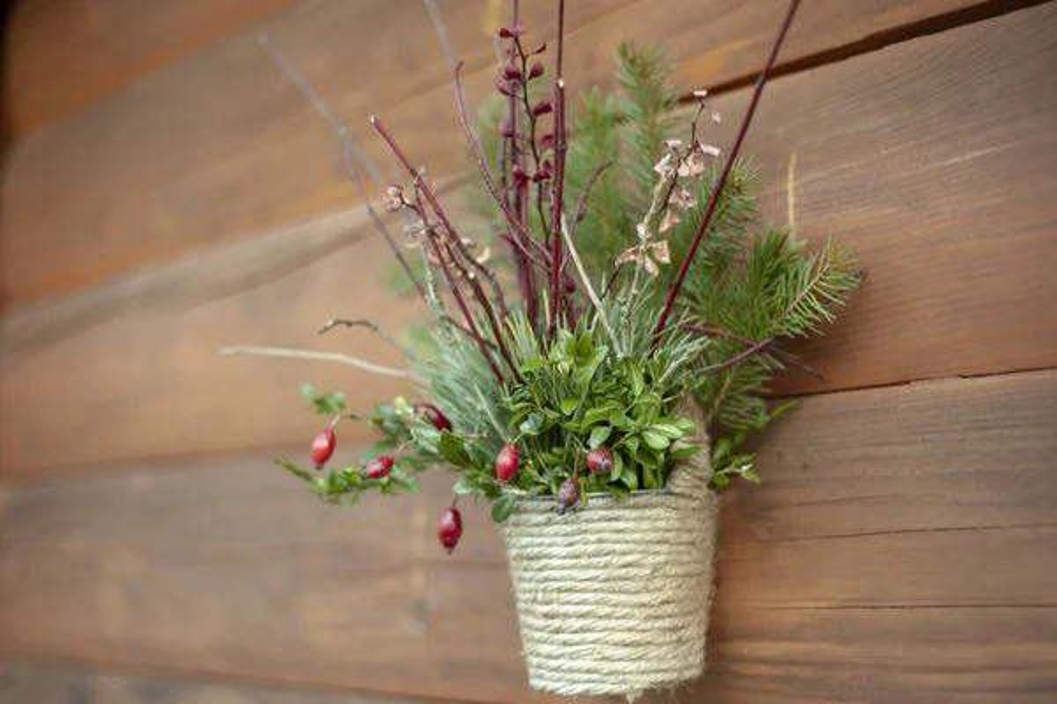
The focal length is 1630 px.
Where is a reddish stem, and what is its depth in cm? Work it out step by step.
Position in the image: (437, 249)
Endpoints: (374, 118), (501, 382)
Size in the image = √((501 - 374)² + (382 - 118)²) = 293 px
Real size ≈ 14.7 cm
Depth = focal length · real size / size in the image = 1630 · 14.7 / 293 = 81.8 cm
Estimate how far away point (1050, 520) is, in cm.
80.6
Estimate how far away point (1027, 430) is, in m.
0.817
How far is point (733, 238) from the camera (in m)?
0.865
